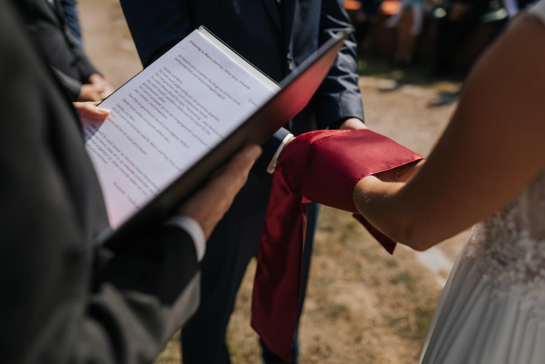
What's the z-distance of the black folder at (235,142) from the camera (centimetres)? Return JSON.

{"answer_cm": 54.1}

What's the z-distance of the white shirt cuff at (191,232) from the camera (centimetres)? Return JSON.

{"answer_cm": 52.5}

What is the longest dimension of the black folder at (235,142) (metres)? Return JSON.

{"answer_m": 0.334}

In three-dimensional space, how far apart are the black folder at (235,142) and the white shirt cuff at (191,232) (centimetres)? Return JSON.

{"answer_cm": 10.3}

